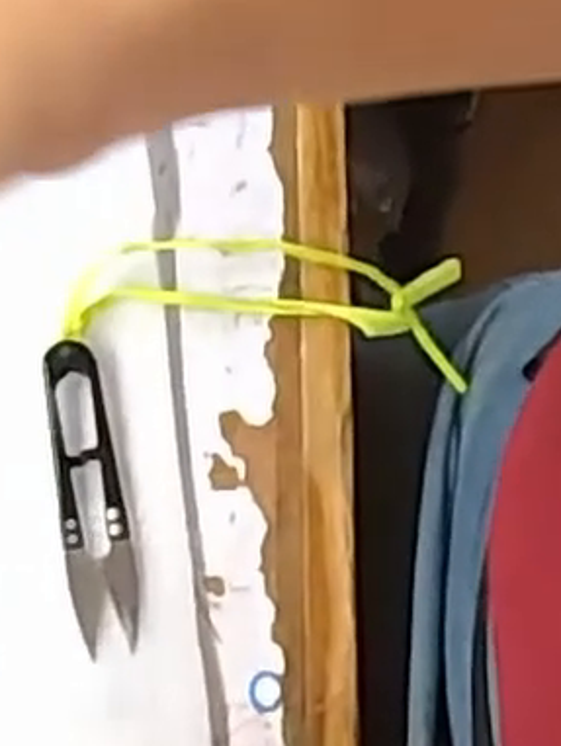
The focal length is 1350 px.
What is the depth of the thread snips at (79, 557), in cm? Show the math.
Opposite edges: (83, 342), (129, 646)
Physical size: about 10.1 cm
Size in the image = sqrt((129 - 83)^2 + (646 - 342)^2) = 307 px
Depth = focal length * physical size / size in the image = 1350 * 10.1 / 307 = 44.4 cm
